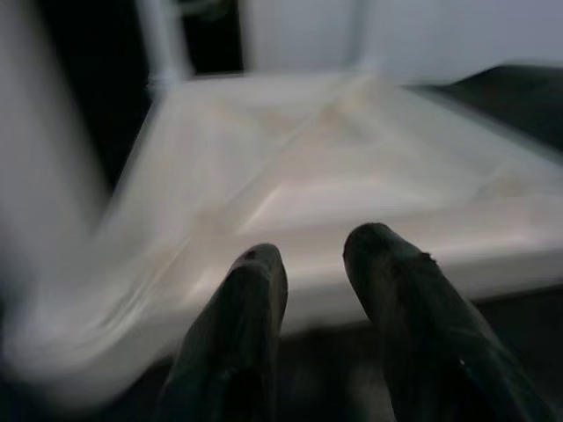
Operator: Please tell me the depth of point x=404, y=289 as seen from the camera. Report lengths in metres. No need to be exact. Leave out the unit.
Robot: 0.07
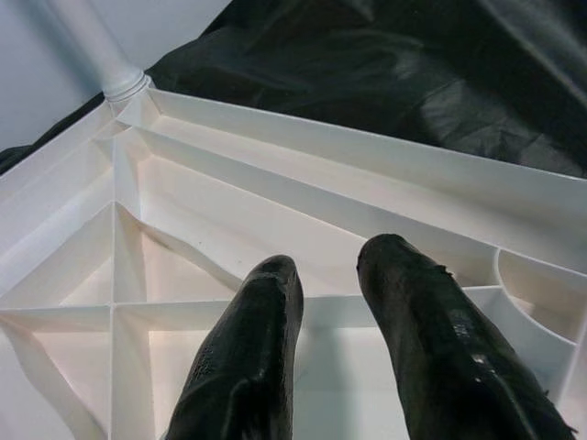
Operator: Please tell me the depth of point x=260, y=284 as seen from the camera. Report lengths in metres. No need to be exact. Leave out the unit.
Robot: 0.08
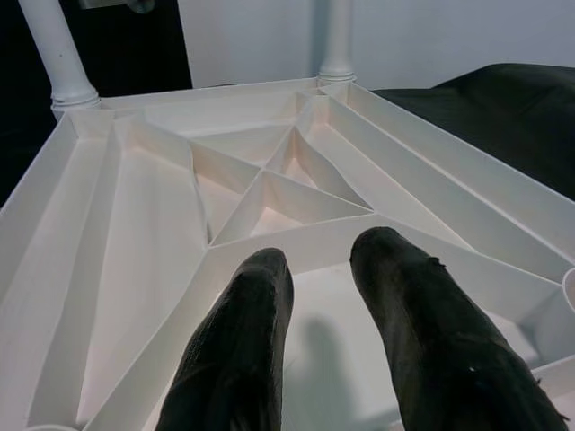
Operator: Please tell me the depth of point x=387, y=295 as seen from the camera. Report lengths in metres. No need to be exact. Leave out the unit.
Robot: 0.08
